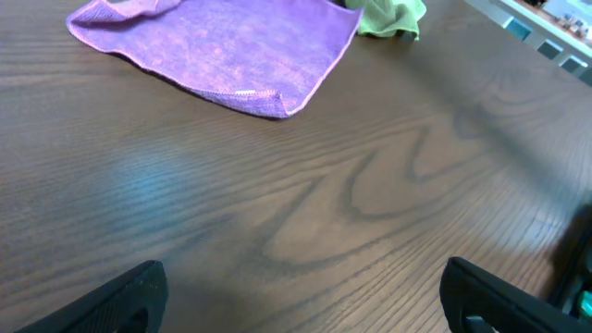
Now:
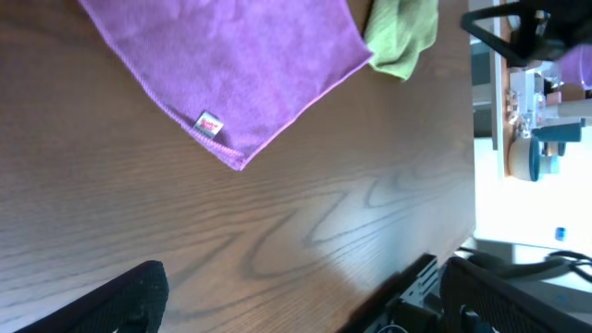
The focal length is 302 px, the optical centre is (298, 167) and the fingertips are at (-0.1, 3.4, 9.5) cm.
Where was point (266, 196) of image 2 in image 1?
[333, 142]
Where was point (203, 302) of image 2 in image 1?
[315, 250]
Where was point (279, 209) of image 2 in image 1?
[355, 151]
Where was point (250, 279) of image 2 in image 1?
[362, 222]
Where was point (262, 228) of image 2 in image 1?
[344, 170]
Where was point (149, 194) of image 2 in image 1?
[209, 155]
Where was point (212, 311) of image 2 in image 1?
[331, 260]
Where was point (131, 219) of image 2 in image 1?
[200, 177]
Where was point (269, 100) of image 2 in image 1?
[290, 74]
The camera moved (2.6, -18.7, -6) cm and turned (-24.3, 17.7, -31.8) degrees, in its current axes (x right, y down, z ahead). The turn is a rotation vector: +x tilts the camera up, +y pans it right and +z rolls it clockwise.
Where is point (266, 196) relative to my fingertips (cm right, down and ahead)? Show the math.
In image 1: (333, 142)
Lens distortion: small
Corrected for the turn = (333, 142) rotated by (24.3, -17.7, 31.8) degrees = (289, 5)
Disparity in y = 5 - 196 = -191 px
Pixels from centre = 5 - 167 = -162 px
Depth = (focal length * move down - pixels from centre * move ahead) / disparity = (302 * (-18.7) - (-162) * (-6)) / (-191) = (-5647.4 - 972) / (-191) = -6619.4 / (-191) = 34.7 cm
Right of the camera = (x - centre x) * depth / focal length = (266 - 298) * 34.7 / 302 = -3.7 cm
Down from the camera = (y - centre y) * depth / focal length = (196 - 167) * 34.7 / 302 = 3.3 cm
Offset = (right, down, depth) - fingertips = (-3.7, 3.3, 34.7) - (-0.1, 3.4, 9.5) = (-3.6, -0.1, 25.2) cm
Between the fingers? no
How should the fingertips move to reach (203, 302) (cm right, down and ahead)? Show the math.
In image 1: (315, 250)
Lens distortion: small
Corrected for the turn = (315, 250) rotated by (24.3, -17.7, 31.8) degrees = (212, 96)
Disparity in y = 96 - 302 = -206 px
Pixels from centre = 96 - 167 = -71 px
Depth = (focal length * move down - pixels from centre * move ahead) / disparity = (302 * (-18.7) - (-71) * (-6)) / (-206) = (-5647.4 - 426) / (-206) = -6073.4 / (-206) = 29.5 cm
Right of the camera ~ -9.3 cm
Down from the camera ~ 13.4 cm
Offset = (right, down, depth) - fingertips = (-9.3, 13.4, 29.5) - (-0.1, 3.4, 9.5) = (-9.2, 10.0, 20.0) cm
Between the fingers? no
